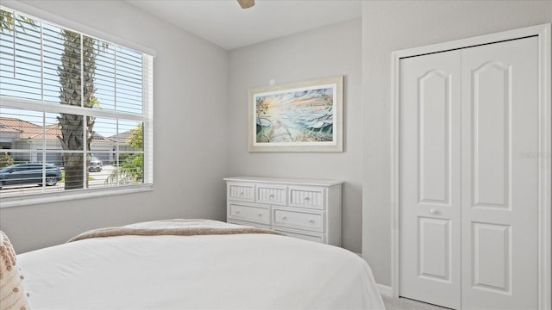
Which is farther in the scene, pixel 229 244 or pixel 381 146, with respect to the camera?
pixel 381 146

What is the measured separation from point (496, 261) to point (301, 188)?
5.82 ft

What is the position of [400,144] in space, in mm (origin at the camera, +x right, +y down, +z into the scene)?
(1022, -88, 2453)

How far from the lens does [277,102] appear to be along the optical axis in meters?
3.95

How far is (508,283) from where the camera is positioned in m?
2.08

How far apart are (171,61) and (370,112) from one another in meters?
2.35

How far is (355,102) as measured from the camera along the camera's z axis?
3408 millimetres

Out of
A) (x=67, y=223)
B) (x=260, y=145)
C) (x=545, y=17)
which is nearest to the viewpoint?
(x=545, y=17)

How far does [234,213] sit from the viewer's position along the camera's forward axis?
149 inches

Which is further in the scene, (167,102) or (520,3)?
(167,102)

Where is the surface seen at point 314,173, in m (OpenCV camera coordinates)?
(0.48, 0.23, 3.71)

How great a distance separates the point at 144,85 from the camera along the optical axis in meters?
3.27

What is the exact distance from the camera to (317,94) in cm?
364

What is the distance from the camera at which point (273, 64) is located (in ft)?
13.1

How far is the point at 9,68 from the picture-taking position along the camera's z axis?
2.27 m

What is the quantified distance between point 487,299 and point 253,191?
240cm

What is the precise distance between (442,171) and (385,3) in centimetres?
146

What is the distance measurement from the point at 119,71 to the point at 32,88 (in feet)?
2.61

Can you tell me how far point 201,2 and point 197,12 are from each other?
0.23m

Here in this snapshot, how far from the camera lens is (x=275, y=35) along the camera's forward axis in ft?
12.8

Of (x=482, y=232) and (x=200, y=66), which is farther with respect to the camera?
(x=200, y=66)

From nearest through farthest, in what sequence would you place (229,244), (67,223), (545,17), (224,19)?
(229,244) → (545,17) → (67,223) → (224,19)

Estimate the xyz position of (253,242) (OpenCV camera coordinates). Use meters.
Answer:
(-0.12, 0.46, 1.56)
